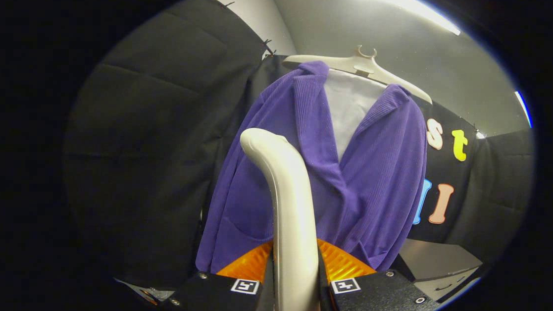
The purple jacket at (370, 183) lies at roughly 21.4 centimeters from the camera.
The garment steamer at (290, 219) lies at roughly 10.8 centimeters from the camera.
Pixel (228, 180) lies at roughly 27.7 centimeters from the camera.
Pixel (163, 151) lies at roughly 59.4 centimeters from the camera.
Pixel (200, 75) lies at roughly 64.9 centimeters from the camera.
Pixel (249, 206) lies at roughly 25.8 centimeters from the camera.
